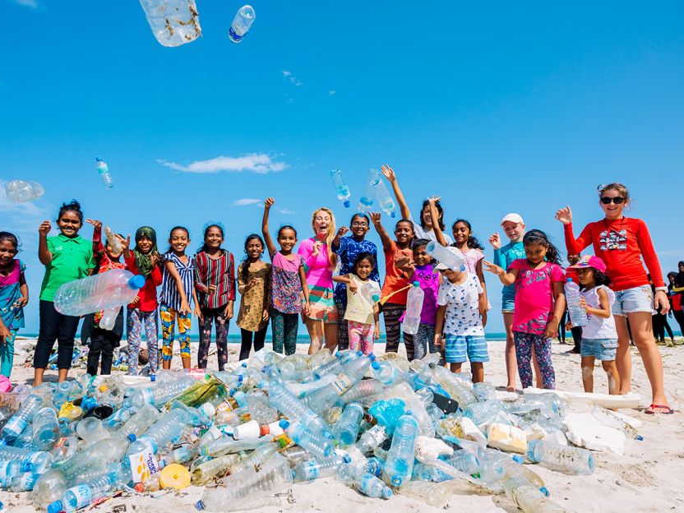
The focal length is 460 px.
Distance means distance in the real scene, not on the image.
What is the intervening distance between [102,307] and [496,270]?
4434mm

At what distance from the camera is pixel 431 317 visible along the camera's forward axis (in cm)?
547

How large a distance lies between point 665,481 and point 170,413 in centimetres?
333

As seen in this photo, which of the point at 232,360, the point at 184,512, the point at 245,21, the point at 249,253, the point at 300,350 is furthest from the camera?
the point at 300,350

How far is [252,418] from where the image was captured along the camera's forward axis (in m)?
3.35

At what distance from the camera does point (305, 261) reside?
20.2 ft

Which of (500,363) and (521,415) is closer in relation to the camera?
(521,415)

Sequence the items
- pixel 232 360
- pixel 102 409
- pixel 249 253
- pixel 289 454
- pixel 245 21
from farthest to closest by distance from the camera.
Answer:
pixel 232 360
pixel 249 253
pixel 245 21
pixel 102 409
pixel 289 454

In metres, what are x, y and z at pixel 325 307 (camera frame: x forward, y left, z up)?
(5.91, 0.22, -0.66)

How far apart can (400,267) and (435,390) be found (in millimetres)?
2045

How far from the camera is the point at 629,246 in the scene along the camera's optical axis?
191 inches

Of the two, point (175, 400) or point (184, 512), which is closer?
point (184, 512)

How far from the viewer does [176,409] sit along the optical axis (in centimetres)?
337

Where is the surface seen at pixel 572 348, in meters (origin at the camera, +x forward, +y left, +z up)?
(11.54, -5.66, -2.28)

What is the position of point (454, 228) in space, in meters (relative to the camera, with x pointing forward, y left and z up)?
(6.00, -1.45, 0.37)

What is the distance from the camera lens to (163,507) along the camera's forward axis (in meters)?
2.34

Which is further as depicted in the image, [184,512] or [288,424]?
[288,424]

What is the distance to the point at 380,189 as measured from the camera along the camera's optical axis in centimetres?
708

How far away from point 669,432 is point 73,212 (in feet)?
21.3

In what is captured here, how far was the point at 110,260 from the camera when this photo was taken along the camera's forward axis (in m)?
5.93

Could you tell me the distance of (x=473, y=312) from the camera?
519cm

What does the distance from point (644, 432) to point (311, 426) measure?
2.92 meters

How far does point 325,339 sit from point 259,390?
2.50 metres
